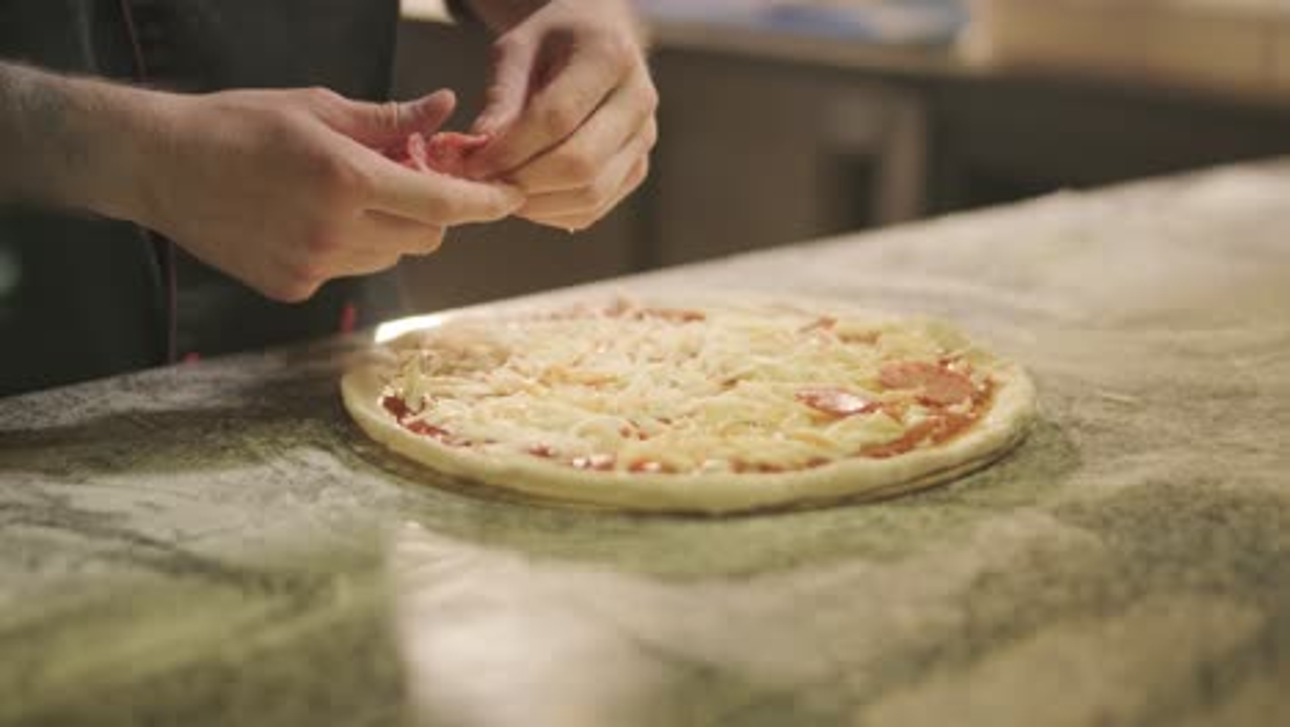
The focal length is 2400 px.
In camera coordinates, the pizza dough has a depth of 107.7 cm.
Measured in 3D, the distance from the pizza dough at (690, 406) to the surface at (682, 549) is 13.4 cm.
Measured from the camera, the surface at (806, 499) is 99.3 cm away.
